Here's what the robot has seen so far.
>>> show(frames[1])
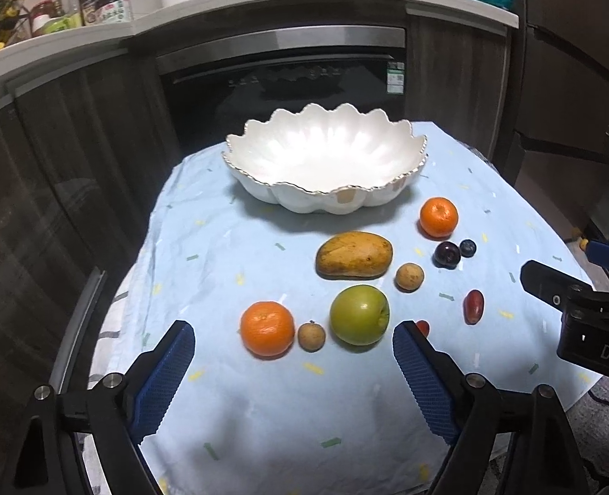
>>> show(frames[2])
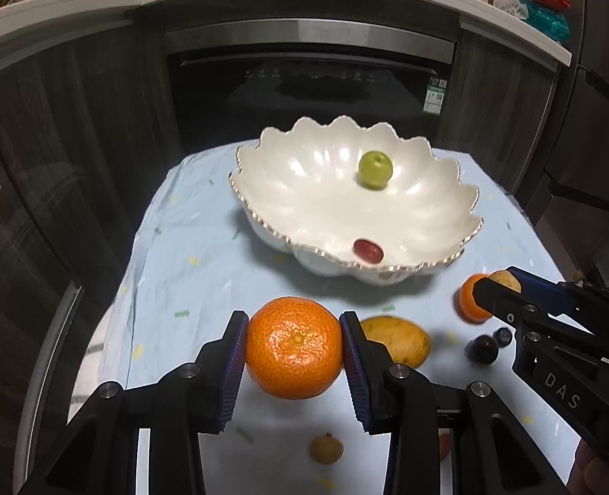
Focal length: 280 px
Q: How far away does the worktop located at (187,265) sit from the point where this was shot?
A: 270 millimeters
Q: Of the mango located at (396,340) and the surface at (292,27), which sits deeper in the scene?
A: the surface at (292,27)
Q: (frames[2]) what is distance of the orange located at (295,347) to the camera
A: 96 millimeters
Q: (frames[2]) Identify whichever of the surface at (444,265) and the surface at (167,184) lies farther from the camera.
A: the surface at (167,184)
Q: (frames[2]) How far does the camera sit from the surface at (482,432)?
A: 46 millimeters
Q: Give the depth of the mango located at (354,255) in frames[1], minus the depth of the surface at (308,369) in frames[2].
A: 161 millimeters
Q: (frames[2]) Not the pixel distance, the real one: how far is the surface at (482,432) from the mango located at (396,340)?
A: 154 millimeters
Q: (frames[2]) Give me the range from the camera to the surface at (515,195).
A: 658 millimeters
